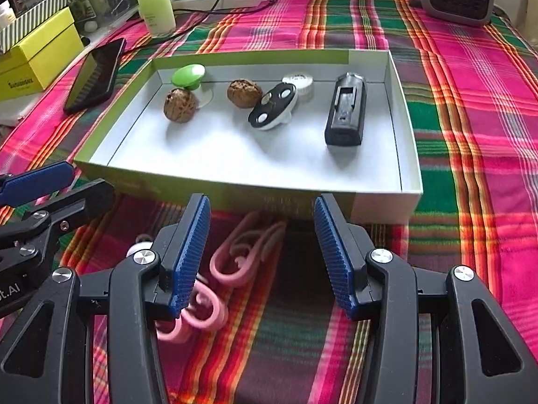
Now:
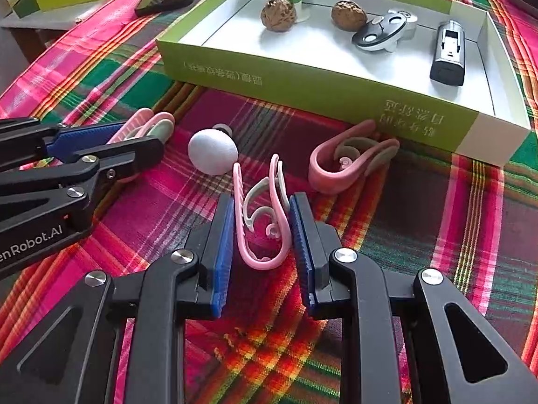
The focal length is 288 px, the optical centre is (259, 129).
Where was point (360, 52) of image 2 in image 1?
[256, 132]
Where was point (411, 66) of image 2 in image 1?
[309, 133]
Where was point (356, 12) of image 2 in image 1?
[248, 92]
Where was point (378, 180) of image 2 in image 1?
[272, 263]
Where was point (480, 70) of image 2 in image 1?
[384, 116]
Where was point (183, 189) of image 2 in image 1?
hidden
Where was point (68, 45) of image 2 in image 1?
[13, 148]
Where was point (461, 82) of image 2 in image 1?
[359, 142]
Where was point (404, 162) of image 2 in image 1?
[296, 243]
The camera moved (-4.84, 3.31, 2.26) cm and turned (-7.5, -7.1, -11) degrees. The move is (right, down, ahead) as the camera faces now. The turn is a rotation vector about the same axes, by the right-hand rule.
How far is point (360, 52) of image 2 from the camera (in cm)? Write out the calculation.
In image 1: (256, 132)
Lens distortion: too large to triangulate
Depth by eye ~ 20.4 cm
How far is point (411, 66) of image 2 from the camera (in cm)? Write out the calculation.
In image 1: (309, 133)
Lens distortion: too large to triangulate
Depth by eye ~ 18.9 cm
